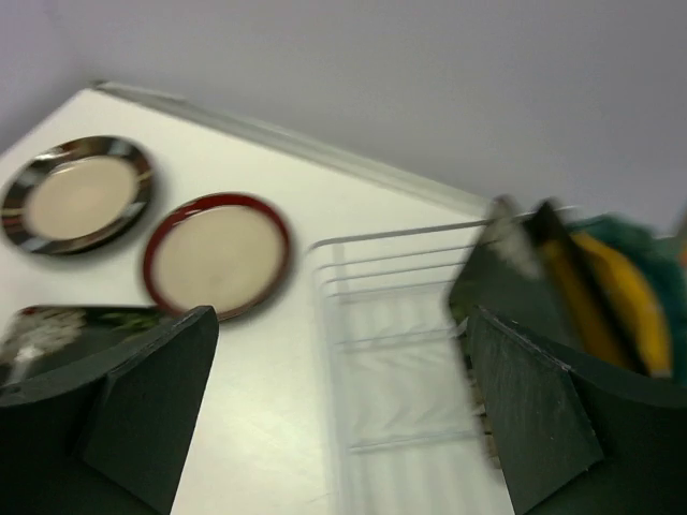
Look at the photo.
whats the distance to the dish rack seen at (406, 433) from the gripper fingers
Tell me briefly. Close to 339 mm.
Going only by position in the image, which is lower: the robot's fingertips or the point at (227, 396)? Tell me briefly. In the image, the point at (227, 396) appears lower than the robot's fingertips.
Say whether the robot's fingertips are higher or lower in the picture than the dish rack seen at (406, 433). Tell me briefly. The robot's fingertips are higher in the picture.
